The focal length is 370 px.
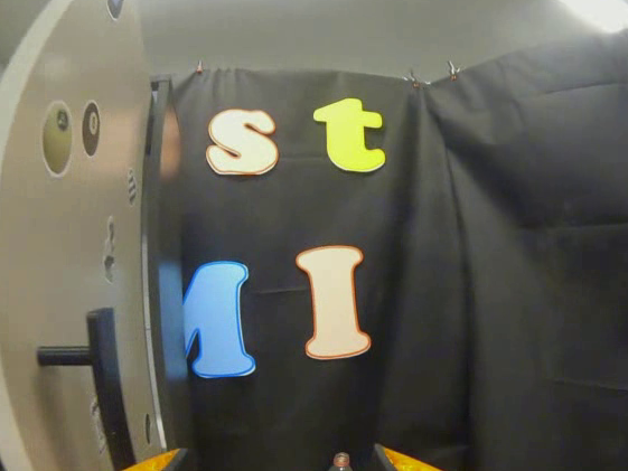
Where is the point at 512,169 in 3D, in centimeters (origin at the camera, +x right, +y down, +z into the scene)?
(48.1, -21.0, 80.2)

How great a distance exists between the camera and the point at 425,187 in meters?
0.950

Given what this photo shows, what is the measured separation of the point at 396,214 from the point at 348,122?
12.86 inches

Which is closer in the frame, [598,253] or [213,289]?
[598,253]

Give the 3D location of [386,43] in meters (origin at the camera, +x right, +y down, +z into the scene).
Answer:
(0.261, -0.796, 1.111)

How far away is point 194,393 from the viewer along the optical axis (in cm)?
78.5

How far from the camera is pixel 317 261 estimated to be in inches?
35.44

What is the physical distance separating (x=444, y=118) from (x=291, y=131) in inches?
17.71

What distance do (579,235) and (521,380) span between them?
404mm

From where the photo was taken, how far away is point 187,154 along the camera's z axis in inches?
36.37

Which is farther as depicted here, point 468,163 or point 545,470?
point 468,163

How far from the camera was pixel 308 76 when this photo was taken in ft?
3.341

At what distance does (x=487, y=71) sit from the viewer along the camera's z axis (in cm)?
85.1

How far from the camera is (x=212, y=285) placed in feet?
2.782

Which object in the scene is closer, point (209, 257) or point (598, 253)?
point (598, 253)

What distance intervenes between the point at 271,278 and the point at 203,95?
63.9 centimetres

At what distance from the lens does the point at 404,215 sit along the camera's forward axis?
0.946 metres

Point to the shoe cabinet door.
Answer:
(61, 264)

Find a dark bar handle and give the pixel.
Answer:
[99, 370]
